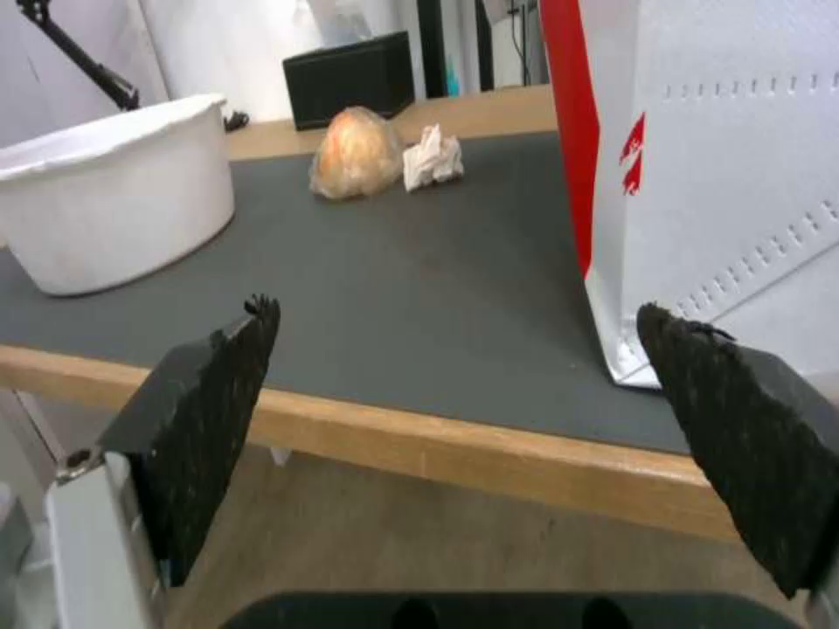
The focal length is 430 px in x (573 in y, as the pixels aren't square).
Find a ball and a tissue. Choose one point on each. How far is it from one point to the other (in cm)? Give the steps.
Ball: at (356, 152), depth ≈ 42.7 cm
Tissue: at (432, 157), depth ≈ 41.7 cm
Difference in the image plane ≈ 7.6 cm
Depth difference = 42.7 - 41.7 = 1.0 cm
Total distance = √(difference in the image plane² + depth difference²) = √(7.6² + 1.0²) = 7.7 cm
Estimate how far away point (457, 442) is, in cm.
20.3
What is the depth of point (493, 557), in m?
1.001
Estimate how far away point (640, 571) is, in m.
0.932
